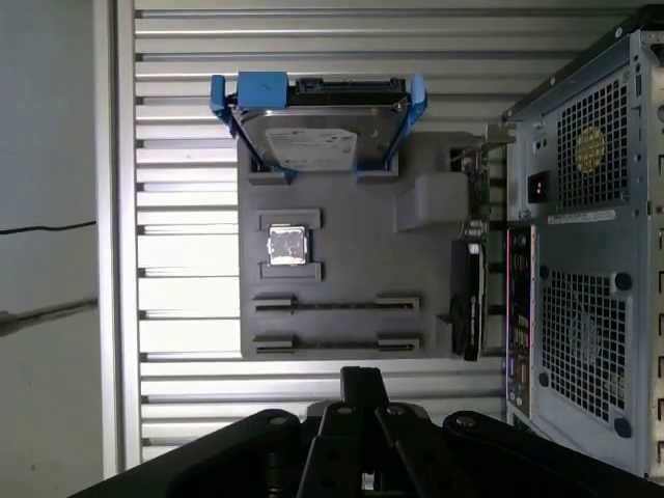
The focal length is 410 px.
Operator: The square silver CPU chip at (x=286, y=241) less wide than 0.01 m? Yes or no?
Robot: no
